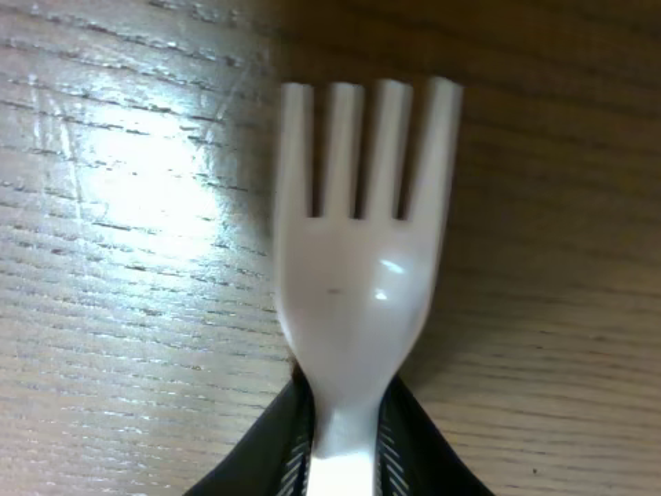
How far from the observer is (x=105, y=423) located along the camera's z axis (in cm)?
10.4

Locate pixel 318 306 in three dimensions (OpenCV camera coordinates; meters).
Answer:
(-0.002, 0.010, 0.078)

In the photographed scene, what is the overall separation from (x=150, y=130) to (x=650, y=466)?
140mm

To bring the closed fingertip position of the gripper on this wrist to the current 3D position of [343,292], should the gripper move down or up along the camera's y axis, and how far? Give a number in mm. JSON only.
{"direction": "up", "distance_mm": 27}

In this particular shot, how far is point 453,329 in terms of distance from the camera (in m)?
0.085

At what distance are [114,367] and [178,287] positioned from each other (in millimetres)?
28

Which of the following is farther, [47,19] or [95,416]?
[95,416]

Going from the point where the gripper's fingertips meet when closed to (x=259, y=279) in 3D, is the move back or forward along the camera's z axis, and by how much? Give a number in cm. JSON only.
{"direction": "back", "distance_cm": 1.7}

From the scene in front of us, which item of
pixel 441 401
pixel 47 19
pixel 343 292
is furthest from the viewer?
pixel 441 401

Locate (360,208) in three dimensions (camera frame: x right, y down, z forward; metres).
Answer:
(0.005, -0.006, 0.070)

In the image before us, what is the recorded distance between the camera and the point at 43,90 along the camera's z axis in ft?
0.196

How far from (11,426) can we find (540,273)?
120 mm

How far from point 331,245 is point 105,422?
0.072 m

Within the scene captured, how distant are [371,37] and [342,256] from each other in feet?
0.109

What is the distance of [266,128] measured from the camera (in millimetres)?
62

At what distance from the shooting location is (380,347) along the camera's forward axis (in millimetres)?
82

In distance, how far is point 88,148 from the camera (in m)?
0.064

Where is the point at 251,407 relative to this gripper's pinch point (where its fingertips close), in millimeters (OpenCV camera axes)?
(-20, 1, 4)

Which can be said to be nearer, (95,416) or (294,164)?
(294,164)

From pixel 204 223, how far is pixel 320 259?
0.76 inches

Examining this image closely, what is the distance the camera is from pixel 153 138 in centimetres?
6.3

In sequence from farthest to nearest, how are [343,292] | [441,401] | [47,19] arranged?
[441,401], [343,292], [47,19]

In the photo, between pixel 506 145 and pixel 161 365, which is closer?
pixel 506 145

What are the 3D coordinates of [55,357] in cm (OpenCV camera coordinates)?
(-5.5, 2.2, 9.1)

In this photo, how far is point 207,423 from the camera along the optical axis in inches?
4.07

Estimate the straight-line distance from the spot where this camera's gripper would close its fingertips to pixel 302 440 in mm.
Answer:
17

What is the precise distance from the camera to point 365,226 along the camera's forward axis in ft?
0.232
